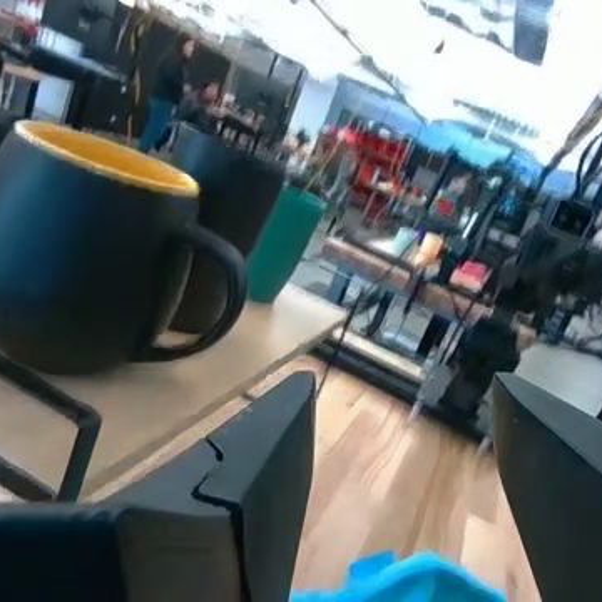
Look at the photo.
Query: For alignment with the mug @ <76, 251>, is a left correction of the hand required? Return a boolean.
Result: true
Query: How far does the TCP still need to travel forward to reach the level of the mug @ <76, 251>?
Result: 139 millimeters
